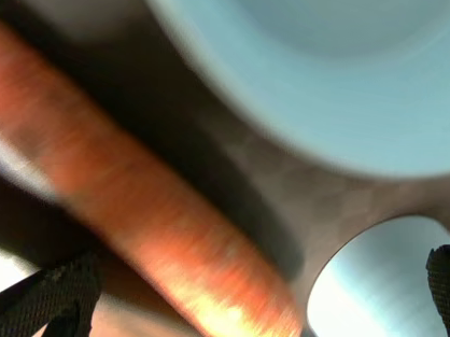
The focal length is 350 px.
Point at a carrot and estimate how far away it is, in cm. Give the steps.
Position in the image: (122, 191)
Edges: (70, 211), (134, 140)
Size in the image = √((134 − 70)² + (211 − 140)²) = 96 px
Real size ≈ 2.3 cm
Distance = focal length × real size ÷ size in the image = 350 × 2.3 ÷ 96 = 8.4 cm
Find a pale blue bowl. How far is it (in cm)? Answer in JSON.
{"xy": [406, 58], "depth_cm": 11.0}
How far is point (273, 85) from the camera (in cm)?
9.9
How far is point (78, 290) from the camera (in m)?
0.086
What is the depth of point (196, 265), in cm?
9.4
